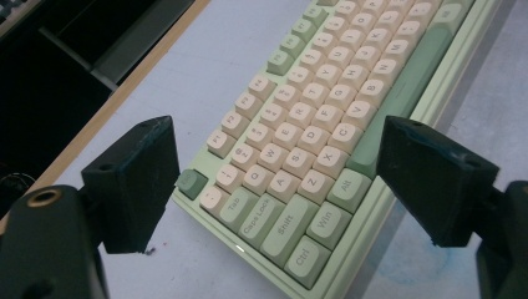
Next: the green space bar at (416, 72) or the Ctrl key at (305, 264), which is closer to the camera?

Ctrl key

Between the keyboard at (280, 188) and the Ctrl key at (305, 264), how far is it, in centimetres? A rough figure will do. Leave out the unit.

5

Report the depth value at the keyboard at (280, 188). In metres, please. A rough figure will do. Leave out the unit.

0.17

